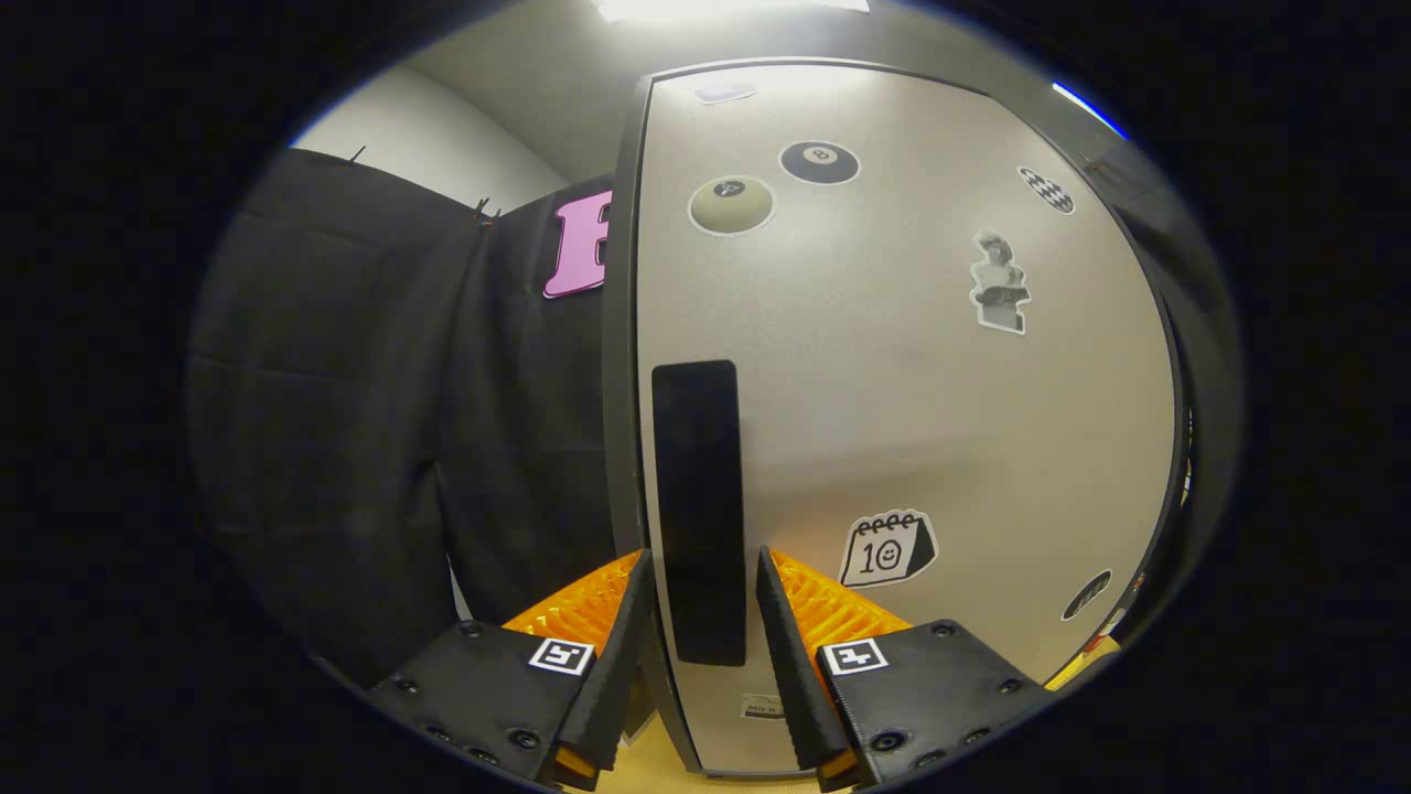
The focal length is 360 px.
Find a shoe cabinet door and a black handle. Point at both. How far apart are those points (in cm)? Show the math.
Shoe cabinet door: at (882, 386), depth ≈ 14.7 cm
Black handle: at (696, 512), depth ≈ 15.6 cm
Difference across the image ≈ 10.4 cm
Depth difference = 15.6 - 14.7 = 0.9 cm
Straight-line distance = √(difference across the image² + depth difference²) = √(10.4² + 0.9²) = 10.4 cm
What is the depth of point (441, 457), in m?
0.700
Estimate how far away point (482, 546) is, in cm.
72.2
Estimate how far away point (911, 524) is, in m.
0.138
